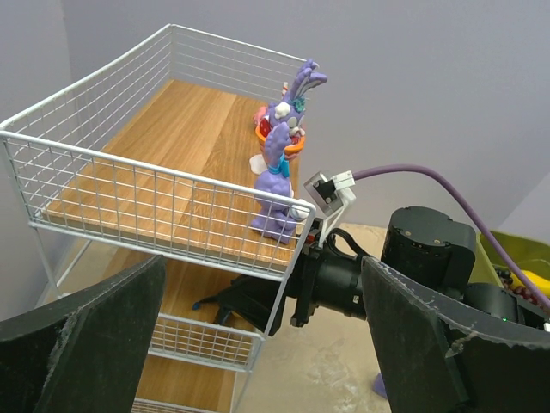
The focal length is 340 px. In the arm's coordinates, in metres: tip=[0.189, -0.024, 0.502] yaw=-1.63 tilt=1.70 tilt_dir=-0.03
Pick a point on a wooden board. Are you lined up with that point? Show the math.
Wooden board: pixel (193, 129)
Where the gripper would land if it went straight down: (235, 346)
Error right in the picture: about -0.069 m
Error up in the picture: about 0.246 m
Picture right, in the arm's axes = (cos(yaw), sin(yaw)) = (cos(-1.63), sin(-1.63)) = (-0.059, -0.998)
Picture up, in the arm's axes = (-sin(yaw), cos(yaw)) = (0.998, -0.059)
Move = error right * picture right + error up * picture up = -0.069 * (-0.059, -0.998) + 0.246 * (0.998, -0.059) = (0.250, 0.054) m
Goal = tip + move = (0.189, -0.024) + (0.250, 0.054) = (0.439, 0.030) m
Distance to move = sqrt(0.250^2 + 0.054^2) = 0.256 m
Lined up (within 0.02 m)? 0.256 >= 0.02, so no
